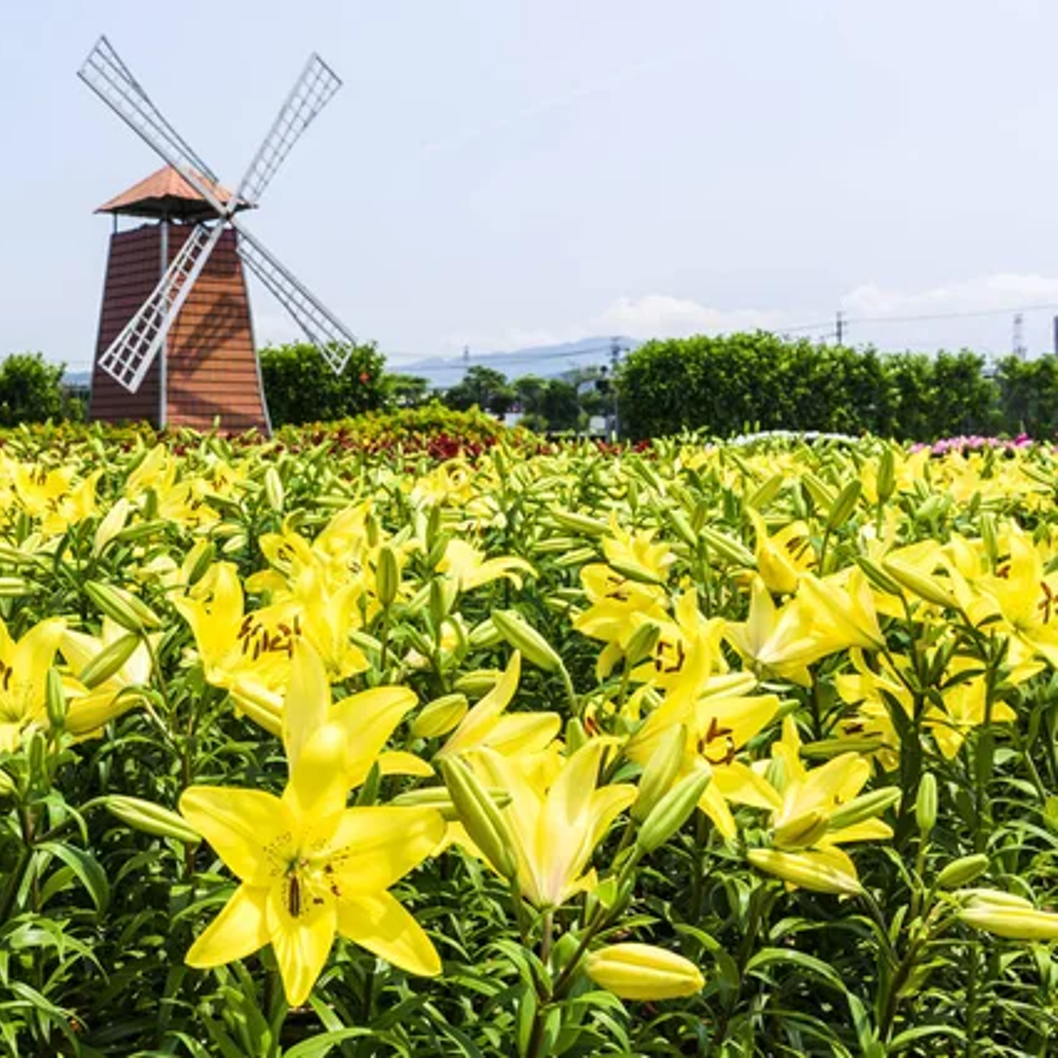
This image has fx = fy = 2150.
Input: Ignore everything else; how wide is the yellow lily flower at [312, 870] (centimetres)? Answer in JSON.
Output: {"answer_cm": 16.1}
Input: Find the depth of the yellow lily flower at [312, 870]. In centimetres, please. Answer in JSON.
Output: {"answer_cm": 115.2}
